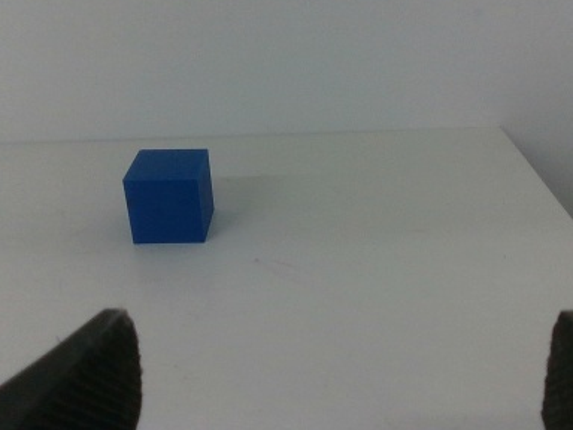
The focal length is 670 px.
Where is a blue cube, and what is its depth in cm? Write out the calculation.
Position in the image: (169, 197)
Edge pixels: (166, 149), (169, 242)
Size in the image = √((169 − 166)² + (242 − 149)²) = 93 px
Actual size ≈ 6.9 cm
Depth = focal length × actual size ÷ size in the image = 670 × 6.9 ÷ 93 = 49.7 cm
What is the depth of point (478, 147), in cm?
61.3
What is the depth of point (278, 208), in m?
0.519
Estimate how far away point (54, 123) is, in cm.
65.5
